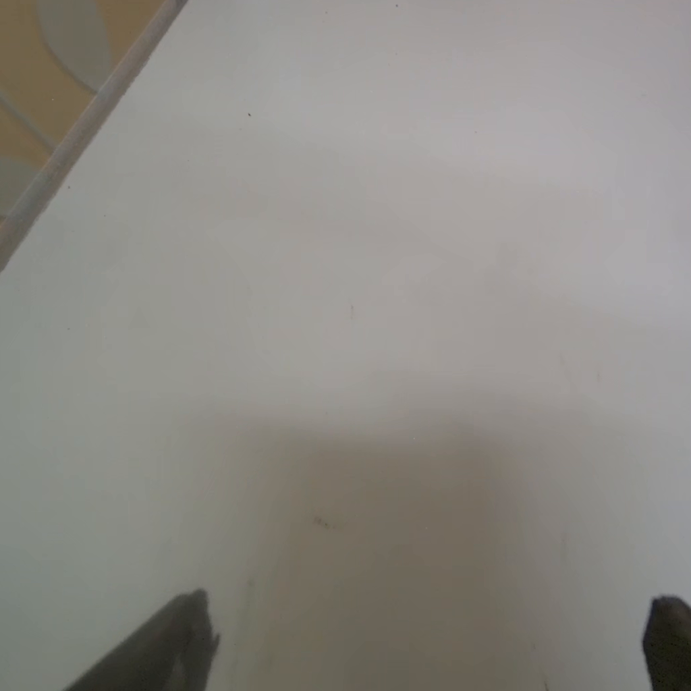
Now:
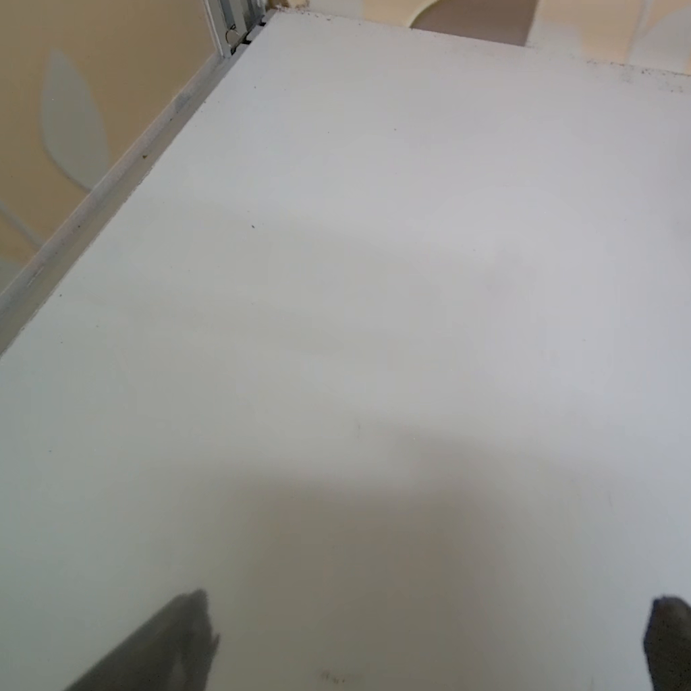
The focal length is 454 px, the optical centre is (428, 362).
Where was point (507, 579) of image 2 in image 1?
[492, 446]
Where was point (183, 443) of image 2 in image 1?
[189, 322]
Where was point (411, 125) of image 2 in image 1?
[415, 1]
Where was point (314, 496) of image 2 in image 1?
[311, 370]
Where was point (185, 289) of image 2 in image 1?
[186, 180]
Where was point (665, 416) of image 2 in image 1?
[666, 298]
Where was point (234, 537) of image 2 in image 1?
[238, 405]
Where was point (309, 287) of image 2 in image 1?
[307, 174]
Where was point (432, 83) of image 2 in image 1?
out of view
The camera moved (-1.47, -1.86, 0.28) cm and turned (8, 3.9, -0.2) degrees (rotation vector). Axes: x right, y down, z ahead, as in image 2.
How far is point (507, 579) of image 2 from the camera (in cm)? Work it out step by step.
Same point in image 1: (492, 446)
Lens distortion: small, but non-square pixels can throw off triangulation
Depth ~ 15.0 cm
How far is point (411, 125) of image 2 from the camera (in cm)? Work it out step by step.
Same point in image 1: (415, 1)
Lens distortion: small, but non-square pixels can throw off triangulation
Depth ~ 27.8 cm
